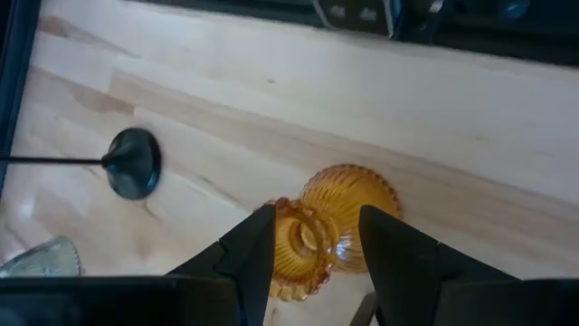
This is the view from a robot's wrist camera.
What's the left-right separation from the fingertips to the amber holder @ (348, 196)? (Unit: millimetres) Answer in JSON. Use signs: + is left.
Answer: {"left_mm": -18}
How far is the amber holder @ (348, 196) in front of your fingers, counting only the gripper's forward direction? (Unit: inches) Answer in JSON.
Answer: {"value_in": 1.3}
